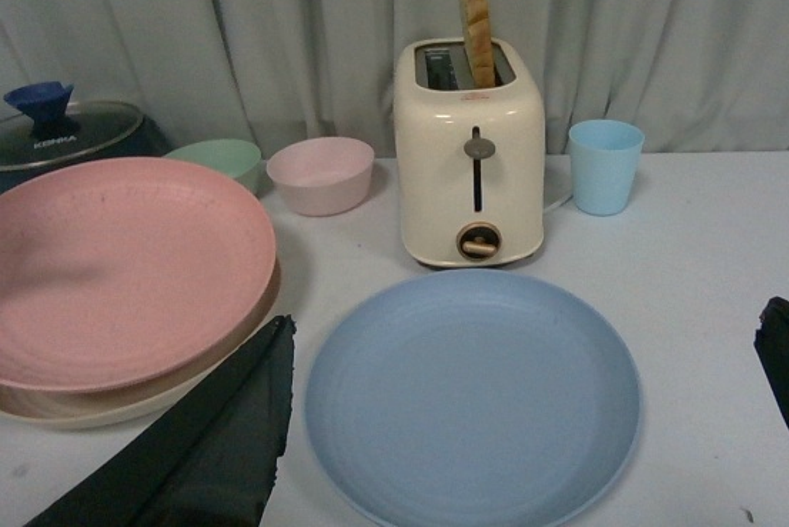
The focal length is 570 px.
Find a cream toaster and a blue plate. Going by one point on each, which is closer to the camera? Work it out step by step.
Cream toaster: pixel (471, 142), depth ≈ 44.2 cm
Blue plate: pixel (474, 397), depth ≈ 39.3 cm
Depths: 39.3 < 44.2
Closer: blue plate
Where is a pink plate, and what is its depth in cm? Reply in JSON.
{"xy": [137, 262], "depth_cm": 48.4}
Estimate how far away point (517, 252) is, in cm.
50.9
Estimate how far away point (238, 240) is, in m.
0.498
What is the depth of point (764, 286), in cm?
49.9
